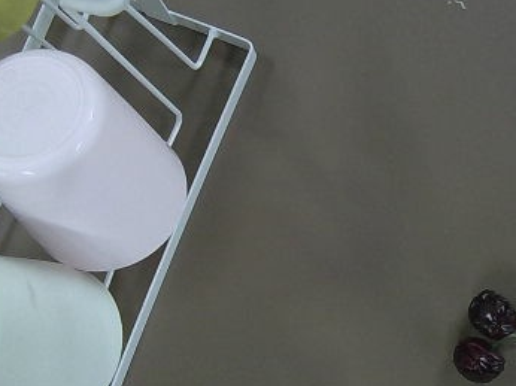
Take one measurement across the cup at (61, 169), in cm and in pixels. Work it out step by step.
Real size: about 6.1 cm
Endpoints: (15, 216), (127, 104)
Size in the image = sqrt((127 - 15)^2 + (216 - 104)^2) = 158 px
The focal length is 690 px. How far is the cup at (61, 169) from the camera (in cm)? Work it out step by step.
Distance = focal length * real size / size in the image = 690 * 6.1 / 158 = 26.6 cm
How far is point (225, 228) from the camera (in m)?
0.406
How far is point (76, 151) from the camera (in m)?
0.252
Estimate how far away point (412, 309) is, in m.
0.396
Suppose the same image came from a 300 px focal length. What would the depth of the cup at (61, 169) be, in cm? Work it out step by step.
Distance = focal length * real size / size in the image = 300 * 6.1 / 158 = 11.6 cm
